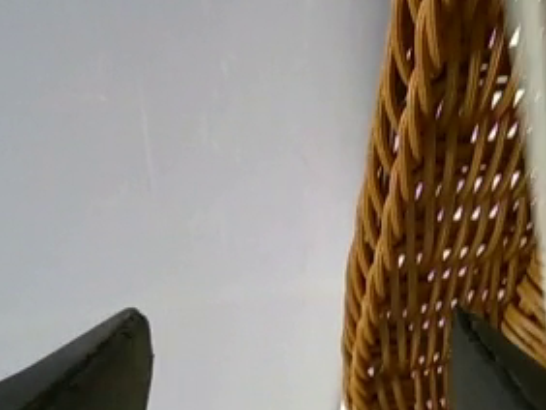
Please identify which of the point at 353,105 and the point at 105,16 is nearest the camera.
point at 105,16
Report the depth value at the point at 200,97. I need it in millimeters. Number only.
324
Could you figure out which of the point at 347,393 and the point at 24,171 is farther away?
point at 24,171
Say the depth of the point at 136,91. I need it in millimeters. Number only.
314
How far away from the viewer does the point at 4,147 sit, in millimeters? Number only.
312
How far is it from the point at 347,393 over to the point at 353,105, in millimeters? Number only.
141
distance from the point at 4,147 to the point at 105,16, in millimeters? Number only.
69
